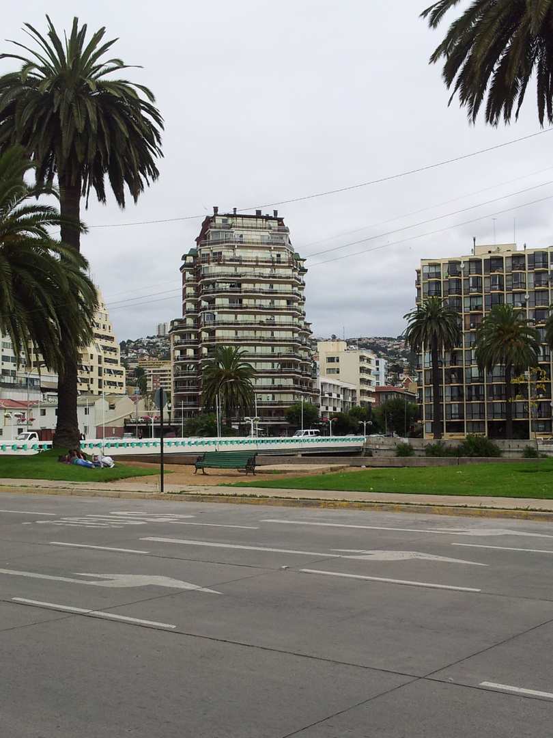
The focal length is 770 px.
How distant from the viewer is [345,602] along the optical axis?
8297 millimetres

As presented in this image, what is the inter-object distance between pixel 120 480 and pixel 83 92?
60.4 ft

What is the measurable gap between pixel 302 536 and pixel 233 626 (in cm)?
654

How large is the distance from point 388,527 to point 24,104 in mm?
28435

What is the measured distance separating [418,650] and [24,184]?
2950cm

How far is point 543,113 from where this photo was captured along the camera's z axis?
24.6m

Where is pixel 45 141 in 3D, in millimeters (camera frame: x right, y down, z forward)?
(-10628, -10471, 35219)

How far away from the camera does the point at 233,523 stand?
52.0ft

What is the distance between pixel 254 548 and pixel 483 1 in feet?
60.7

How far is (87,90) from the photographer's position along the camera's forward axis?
35.8 metres

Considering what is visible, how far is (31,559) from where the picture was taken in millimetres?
11367

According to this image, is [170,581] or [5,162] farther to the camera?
[5,162]

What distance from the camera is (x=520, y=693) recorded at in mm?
5414

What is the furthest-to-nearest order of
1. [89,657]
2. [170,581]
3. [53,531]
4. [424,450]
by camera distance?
1. [424,450]
2. [53,531]
3. [170,581]
4. [89,657]

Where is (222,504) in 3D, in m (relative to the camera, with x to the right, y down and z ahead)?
(-1.45, 3.67, 20.72)

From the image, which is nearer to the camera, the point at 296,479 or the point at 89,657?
the point at 89,657

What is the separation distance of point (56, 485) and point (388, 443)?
159ft

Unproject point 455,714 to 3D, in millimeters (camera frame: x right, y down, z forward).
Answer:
(1181, 2274, 5047)

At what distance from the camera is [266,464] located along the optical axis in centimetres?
5762

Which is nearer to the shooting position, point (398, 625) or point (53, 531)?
point (398, 625)

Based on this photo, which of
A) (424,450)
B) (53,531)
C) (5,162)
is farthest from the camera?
(424,450)

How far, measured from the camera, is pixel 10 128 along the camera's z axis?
35750mm

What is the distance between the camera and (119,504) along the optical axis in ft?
69.3
